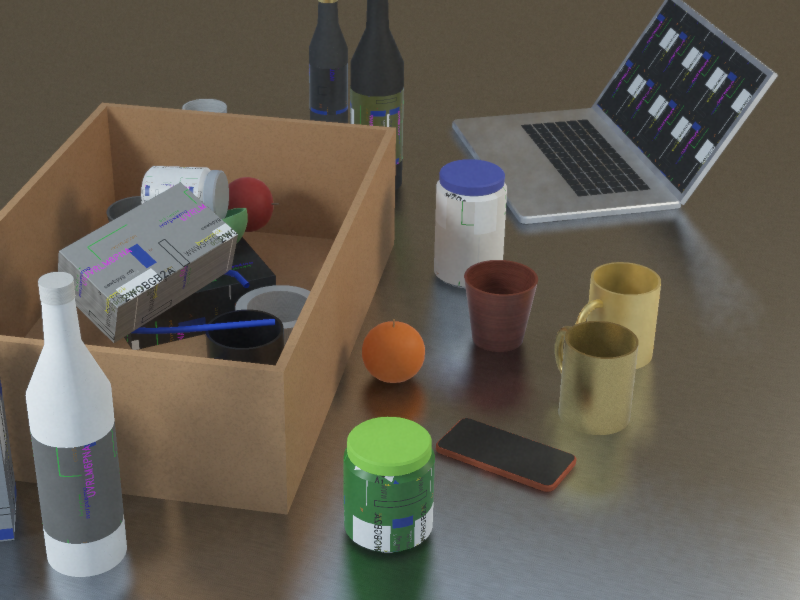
the jar located at x=388, y=484 depth value = 1.38 m.
the phone located at x=506, y=454 camera distance = 1.56 m.
depth at the cup located at x=499, y=312 = 1.72 m.
camera depth of the point at x=386, y=527 = 1.41 m.
